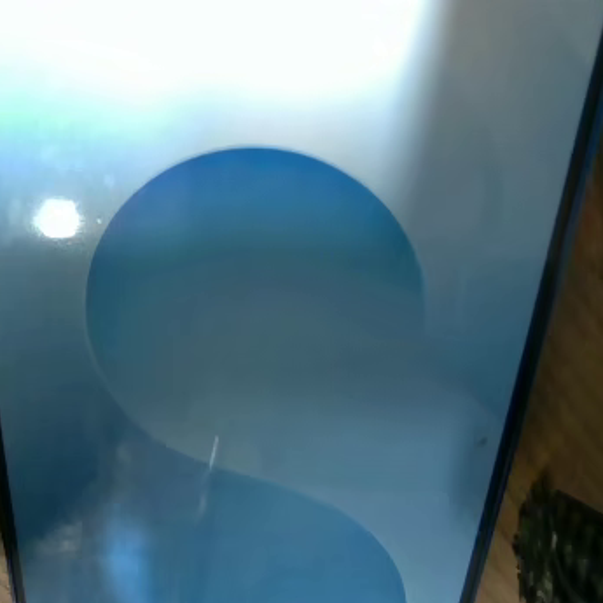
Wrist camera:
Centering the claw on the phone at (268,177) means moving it 0.3 cm to the right and 5.5 cm up.
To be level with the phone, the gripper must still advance 0.5 cm.
